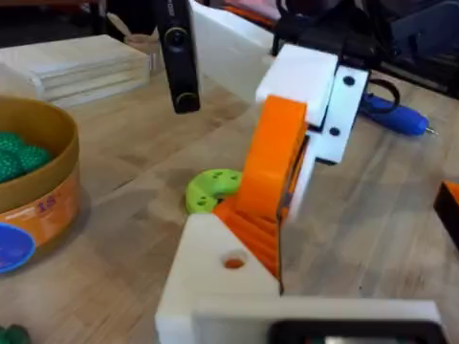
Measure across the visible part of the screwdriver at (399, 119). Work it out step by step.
Physical size ≈ 4.9 cm
Opposite edges: (395, 131), (404, 106)
Size in pixels = √((404 - 395)² + (131 - 106)²) = 27 px
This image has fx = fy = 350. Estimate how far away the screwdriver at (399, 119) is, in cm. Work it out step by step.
Depth = focal length · physical size / size in pixels = 350 · 4.9 / 27 = 63.5 cm
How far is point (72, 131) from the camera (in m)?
0.311
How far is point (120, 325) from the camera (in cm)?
27.8
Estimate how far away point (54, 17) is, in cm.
307.8
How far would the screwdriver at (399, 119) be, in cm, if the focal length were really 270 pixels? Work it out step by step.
Depth = focal length · physical size / size in pixels = 270 · 4.9 / 27 = 49.0 cm
